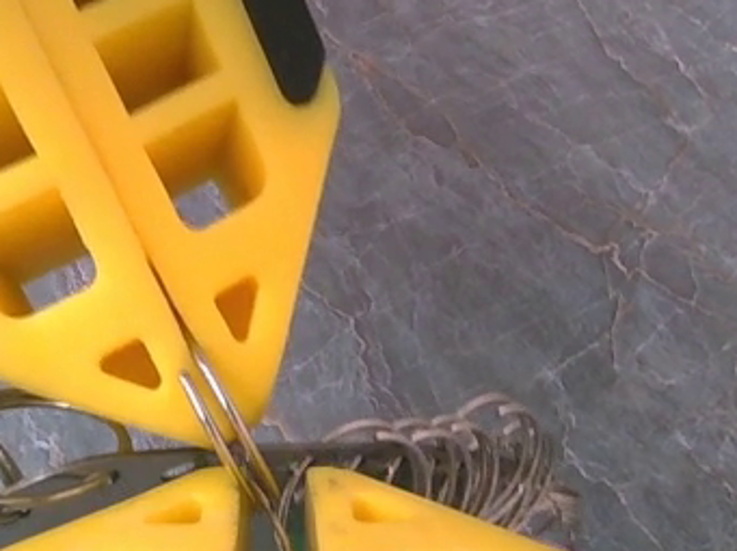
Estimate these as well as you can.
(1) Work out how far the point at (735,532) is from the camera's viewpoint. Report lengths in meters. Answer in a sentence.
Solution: From where the picture was taken, the point at (735,532) is about 0.238 meters away.
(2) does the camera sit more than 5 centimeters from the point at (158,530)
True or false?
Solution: true
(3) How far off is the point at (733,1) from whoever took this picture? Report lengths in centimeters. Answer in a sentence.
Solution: The depth of the point at (733,1) is 36.5 centimeters.
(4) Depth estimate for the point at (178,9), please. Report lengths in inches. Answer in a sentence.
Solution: The point at (178,9) has a depth from the camera of 3.2 inches.
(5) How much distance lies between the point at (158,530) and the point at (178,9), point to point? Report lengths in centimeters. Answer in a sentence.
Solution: The point at (178,9) lies at a distance from the point at (158,530) of about 5.0 centimeters.
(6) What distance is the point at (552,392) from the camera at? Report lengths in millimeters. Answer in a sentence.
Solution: The point at (552,392) sits 260 millimeters from the camera.
